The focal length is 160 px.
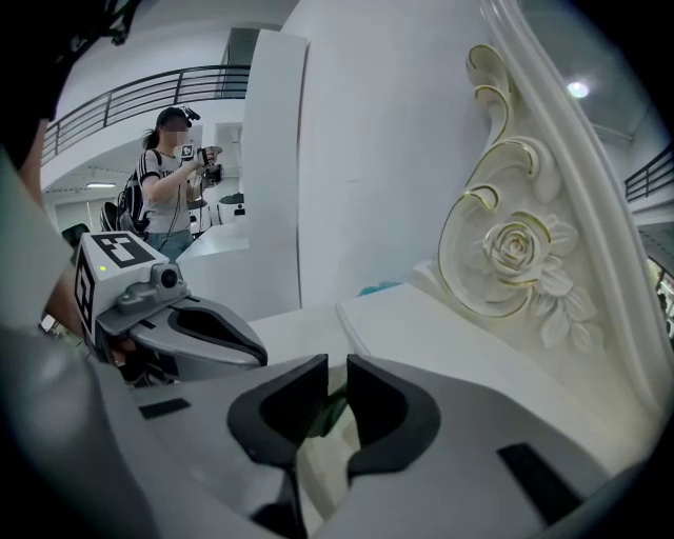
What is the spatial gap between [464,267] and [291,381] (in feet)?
0.63

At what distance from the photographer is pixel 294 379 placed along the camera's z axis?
66 mm

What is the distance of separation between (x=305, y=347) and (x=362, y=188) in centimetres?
33.3

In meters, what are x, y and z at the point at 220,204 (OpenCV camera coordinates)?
(-1.427, -0.857, 1.606)

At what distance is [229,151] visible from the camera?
2.24 m

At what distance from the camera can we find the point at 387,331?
0.15 metres

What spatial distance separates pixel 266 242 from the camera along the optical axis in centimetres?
73.0

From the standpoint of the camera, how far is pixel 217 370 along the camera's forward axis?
0.08 metres

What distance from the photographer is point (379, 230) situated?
307 millimetres

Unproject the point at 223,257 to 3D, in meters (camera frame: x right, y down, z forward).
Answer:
(-0.545, -0.084, 0.671)

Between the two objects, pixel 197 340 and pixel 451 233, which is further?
pixel 451 233

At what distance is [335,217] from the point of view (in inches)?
17.64

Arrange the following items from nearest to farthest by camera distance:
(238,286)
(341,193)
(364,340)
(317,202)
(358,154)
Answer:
(364,340), (358,154), (341,193), (317,202), (238,286)

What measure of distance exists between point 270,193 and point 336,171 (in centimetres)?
39.0

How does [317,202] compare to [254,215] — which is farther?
[254,215]

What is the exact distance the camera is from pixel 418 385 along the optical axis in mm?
60

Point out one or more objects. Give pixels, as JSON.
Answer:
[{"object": "gilt-edged rose", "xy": [516, 252]}, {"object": "standing person", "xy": [174, 178]}]

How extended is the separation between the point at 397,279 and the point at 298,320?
0.648 ft
